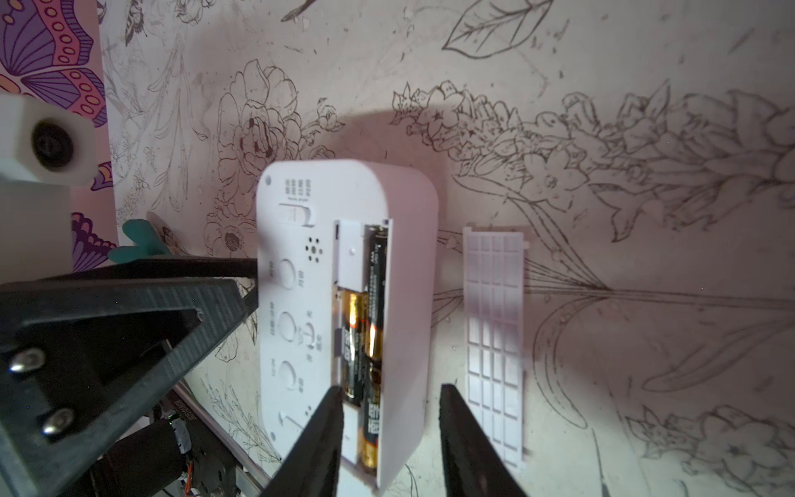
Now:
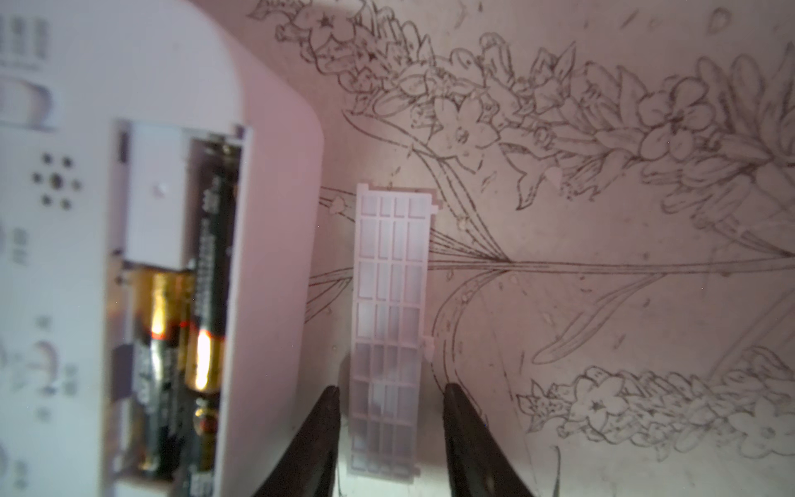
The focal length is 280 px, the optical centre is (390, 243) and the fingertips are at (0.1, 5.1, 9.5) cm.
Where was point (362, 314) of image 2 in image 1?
[472, 324]
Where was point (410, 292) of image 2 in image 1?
[509, 310]
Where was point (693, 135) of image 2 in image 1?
out of view
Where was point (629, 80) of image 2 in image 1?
[748, 102]
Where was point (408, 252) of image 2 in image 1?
[505, 279]
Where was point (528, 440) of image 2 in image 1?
[644, 466]
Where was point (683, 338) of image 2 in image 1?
out of view
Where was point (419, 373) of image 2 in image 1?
[521, 377]
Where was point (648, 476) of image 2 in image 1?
out of view
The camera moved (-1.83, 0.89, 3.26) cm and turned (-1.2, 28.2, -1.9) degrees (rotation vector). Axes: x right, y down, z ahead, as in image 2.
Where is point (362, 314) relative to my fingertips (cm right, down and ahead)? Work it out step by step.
Same point in image 1: (472, 324)
Lens distortion: small
With the camera's turn undone = (472, 324) rotated by (1.2, -28.2, 1.9) degrees = (328, 317)
Disparity in x = 328 − 362 = -34 px
Pixels from centre = 328 − 390 = -62 px
Depth = (focal length × move right − pixels from centre × move ahead) ÷ disparity = (280 × (-1.83) − (-62) × 3.26) ÷ (-34) = (-512.4 − (-202.12)) ÷ (-34) = -310.28 ÷ (-34) = 9.1 cm
Right of the camera = (x − centre x) × depth ÷ focal length = (362 − 390) × 9.1 ÷ 280 = -0.9 cm
Down from the camera = (y − centre y) × depth ÷ focal length = (314 − 243) × 9.1 ÷ 280 = 2.3 cm
From the fingertips = (right, down, depth) − fingertips = (-0.9, 2.3, 9.1) − (0.1, 5.1, 9.5) = (-1.0, -2.8, -0.4) cm
Would the fingertips close on that exact spot? no
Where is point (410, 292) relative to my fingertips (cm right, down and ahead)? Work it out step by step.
Same point in image 1: (509, 310)
Lens distortion: small
With the camera's turn undone = (509, 310) rotated by (1.2, -28.2, 1.9) degrees = (362, 300)
Disparity in x = 362 − 410 = -48 px
Pixels from centre = 362 − 390 = -28 px
Depth = (focal length × move right − pixels from centre × move ahead) ÷ disparity = (280 × (-1.83) − (-28) × 3.26) ÷ (-48) = (-512.4 − (-91.28)) ÷ (-48) = -421.12 ÷ (-48) = 8.8 cm
Right of the camera = (x − centre x) × depth ÷ focal length = (410 − 390) × 8.8 ÷ 280 = 0.6 cm
Down from the camera = (y − centre y) × depth ÷ focal length = (292 − 243) × 8.8 ÷ 280 = 1.5 cm
From the fingertips = (right, down, depth) − fingertips = (0.6, 1.5, 8.8) − (0.1, 5.1, 9.5) = (0.5, -3.6, -0.7) cm
Would the fingertips close on that exact spot? no
